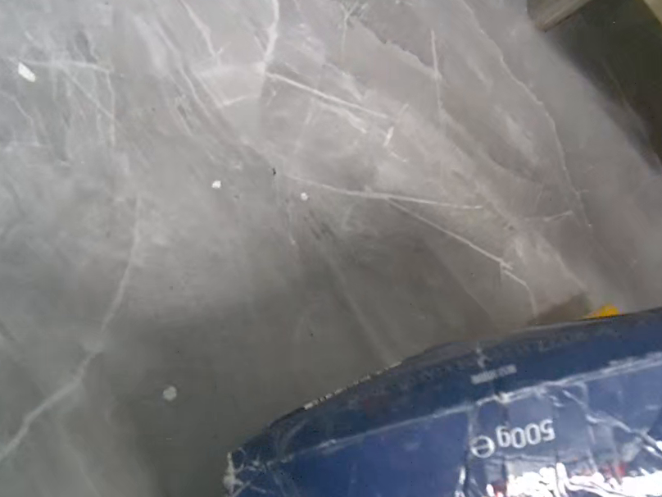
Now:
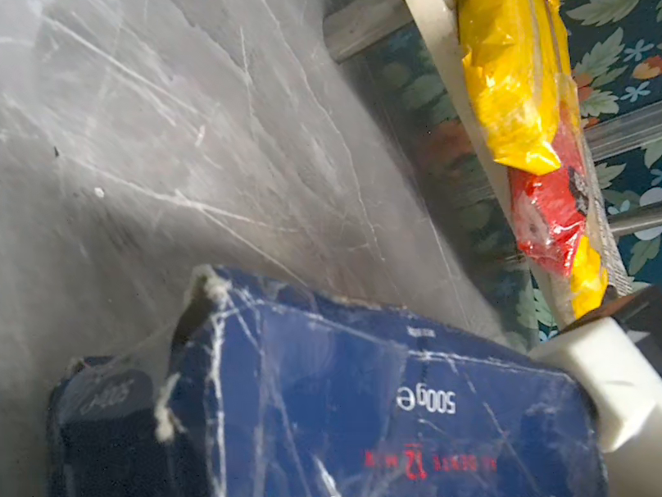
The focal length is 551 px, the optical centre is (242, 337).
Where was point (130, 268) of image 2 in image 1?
[326, 251]
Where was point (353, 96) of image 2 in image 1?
[563, 61]
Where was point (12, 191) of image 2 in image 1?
[246, 204]
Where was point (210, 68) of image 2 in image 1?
[400, 76]
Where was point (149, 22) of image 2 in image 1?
[346, 52]
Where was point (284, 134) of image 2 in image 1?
[474, 118]
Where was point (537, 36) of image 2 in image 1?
out of view
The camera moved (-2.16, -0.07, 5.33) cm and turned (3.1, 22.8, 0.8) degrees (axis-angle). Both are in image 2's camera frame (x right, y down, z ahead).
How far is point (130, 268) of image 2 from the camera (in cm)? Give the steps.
Match in image 1: (326, 251)
Lens distortion: small
Corrected for the turn = (326, 251) rotated by (-3.1, -22.8, -0.8) degrees = (102, 281)
Shift in x = 102 − 130 = -28 px
Pixels from centre = 102 − 242 = -140 px
Depth = (focal length × move right − pixels from centre × move ahead) / shift = (551 × (-2.16) − (-140) × 5.33) / (-28) = (-1190.16 − (-746.2)) / (-28) = -443.96 / (-28) = 15.9 cm
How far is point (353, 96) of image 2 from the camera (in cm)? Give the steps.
Match in image 1: (563, 61)
Lens distortion: small, but non-square pixels can throw off triangulation
Estimated depth ≈ 33.6 cm
